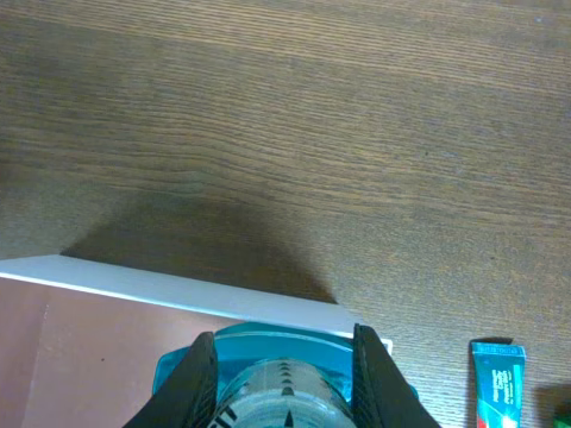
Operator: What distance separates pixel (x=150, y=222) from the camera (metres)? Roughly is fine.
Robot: 0.25 m
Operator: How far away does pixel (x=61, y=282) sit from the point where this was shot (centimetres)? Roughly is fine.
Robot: 17 cm
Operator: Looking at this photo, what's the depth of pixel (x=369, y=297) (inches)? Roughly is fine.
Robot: 11 in
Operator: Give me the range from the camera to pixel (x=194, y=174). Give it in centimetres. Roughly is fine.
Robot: 26 cm
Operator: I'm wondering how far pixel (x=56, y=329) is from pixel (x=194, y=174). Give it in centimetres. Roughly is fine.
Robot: 14 cm
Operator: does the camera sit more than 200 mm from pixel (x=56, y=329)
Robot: yes
